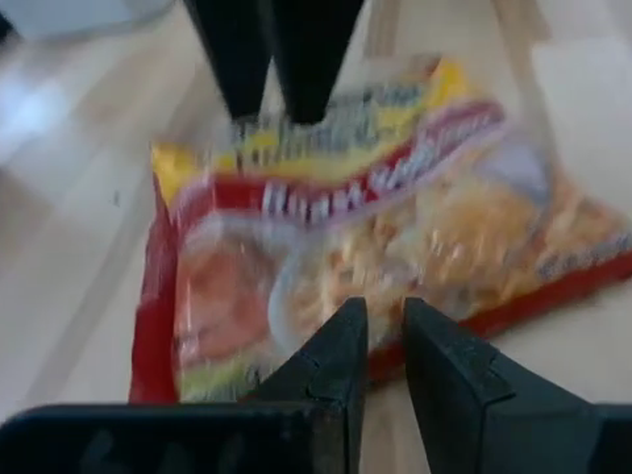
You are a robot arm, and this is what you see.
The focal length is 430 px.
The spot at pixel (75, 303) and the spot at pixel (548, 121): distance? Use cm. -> 20.3 centimetres
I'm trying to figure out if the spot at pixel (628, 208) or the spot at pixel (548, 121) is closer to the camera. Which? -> The spot at pixel (628, 208)
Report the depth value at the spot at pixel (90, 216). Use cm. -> 19.9 centimetres
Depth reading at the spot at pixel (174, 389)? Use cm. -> 10.6 centimetres
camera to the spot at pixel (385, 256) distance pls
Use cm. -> 11.0 centimetres
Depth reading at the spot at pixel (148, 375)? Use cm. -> 11.2 centimetres
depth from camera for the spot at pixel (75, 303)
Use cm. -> 16.5 centimetres
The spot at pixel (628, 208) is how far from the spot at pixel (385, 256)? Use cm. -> 9.4 centimetres
